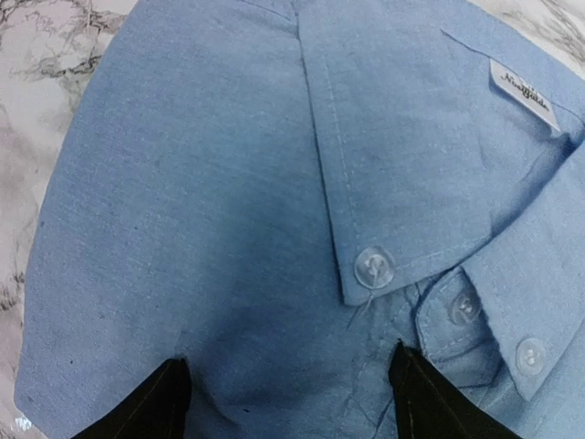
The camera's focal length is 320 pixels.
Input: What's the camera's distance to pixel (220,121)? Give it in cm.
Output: 11.3 centimeters
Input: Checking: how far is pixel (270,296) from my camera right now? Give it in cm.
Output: 10.7 centimeters
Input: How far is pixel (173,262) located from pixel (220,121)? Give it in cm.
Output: 5.4 centimeters
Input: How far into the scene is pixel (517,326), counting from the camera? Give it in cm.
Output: 9.0 centimeters
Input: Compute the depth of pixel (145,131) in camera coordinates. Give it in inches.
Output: 4.4 inches
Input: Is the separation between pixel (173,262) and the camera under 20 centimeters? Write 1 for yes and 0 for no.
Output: 1
